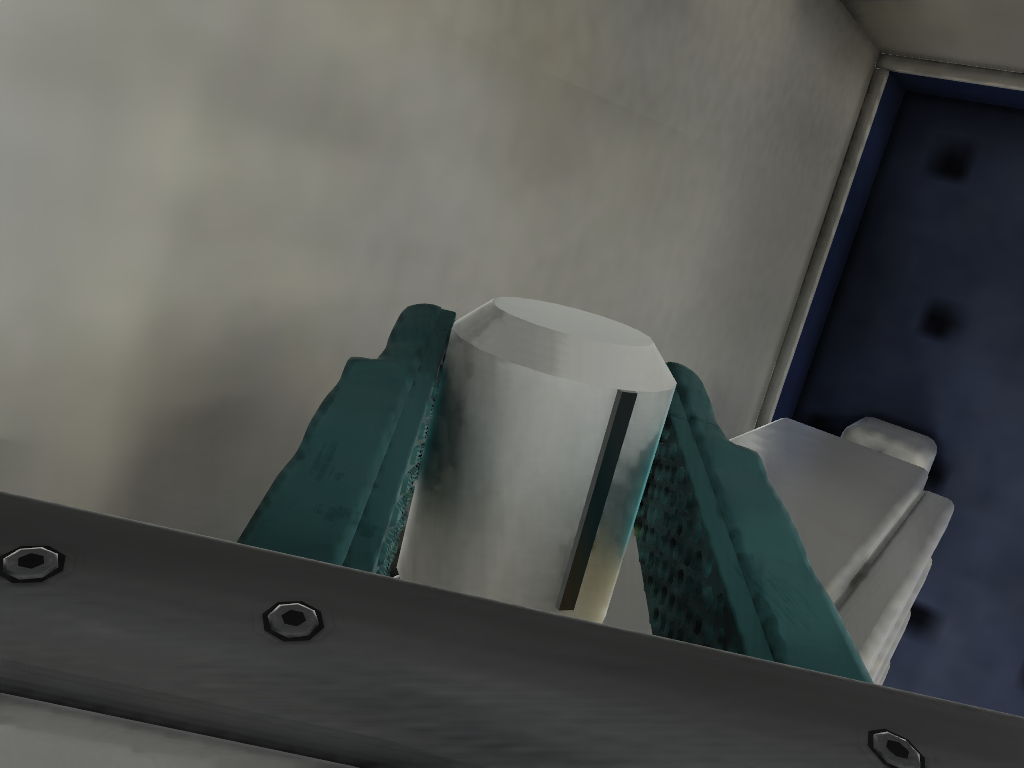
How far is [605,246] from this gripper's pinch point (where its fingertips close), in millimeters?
176

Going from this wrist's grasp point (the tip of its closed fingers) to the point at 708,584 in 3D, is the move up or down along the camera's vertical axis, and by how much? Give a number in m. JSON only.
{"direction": "down", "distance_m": 0.027}

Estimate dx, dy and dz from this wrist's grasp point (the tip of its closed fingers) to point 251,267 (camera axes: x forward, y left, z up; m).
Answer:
(0.018, 0.069, 0.028)

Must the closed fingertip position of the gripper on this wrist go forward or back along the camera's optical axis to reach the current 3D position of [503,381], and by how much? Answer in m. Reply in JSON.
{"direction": "back", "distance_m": 0.049}

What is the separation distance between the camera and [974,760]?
71 millimetres

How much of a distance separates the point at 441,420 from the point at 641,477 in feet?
0.120

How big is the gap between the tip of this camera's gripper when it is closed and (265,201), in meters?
0.080

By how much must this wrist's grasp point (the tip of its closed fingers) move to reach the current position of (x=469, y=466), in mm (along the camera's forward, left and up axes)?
(-43, 14, -14)

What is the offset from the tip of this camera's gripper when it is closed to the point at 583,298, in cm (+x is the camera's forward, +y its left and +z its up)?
(16.3, -2.3, 3.5)

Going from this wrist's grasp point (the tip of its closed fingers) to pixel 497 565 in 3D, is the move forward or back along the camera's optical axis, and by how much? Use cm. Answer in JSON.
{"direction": "back", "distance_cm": 4.3}

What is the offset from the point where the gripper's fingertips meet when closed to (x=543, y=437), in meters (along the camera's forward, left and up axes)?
(-0.049, 0.001, -0.009)

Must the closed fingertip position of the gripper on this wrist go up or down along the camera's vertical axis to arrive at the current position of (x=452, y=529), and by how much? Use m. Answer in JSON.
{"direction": "down", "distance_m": 0.025}

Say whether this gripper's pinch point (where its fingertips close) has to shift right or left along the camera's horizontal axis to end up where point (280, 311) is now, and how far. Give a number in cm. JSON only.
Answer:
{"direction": "left", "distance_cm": 6.6}

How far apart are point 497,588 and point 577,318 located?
5.1cm

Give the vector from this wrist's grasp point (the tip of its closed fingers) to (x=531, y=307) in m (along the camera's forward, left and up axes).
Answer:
(-0.030, 0.003, 0.014)

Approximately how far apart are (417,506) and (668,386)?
50 millimetres

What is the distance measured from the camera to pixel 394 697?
62mm

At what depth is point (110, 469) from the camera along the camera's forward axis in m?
0.191

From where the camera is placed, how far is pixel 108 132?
0.540 ft

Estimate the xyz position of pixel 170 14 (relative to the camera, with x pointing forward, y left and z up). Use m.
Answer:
(0.167, 0.067, 0.073)
